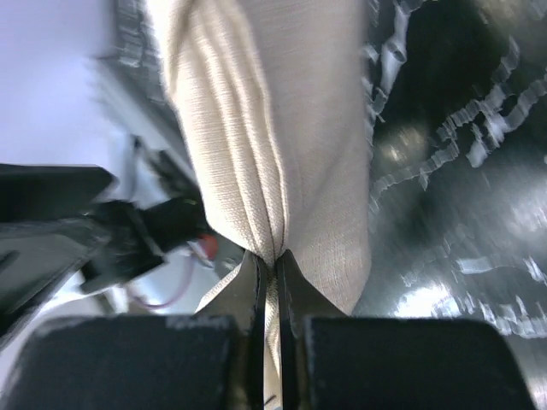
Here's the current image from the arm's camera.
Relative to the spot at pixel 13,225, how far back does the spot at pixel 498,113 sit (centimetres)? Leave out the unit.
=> 3.0
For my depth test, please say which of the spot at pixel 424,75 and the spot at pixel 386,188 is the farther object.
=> spot at pixel 386,188
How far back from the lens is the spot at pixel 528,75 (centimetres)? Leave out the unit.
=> 15.0
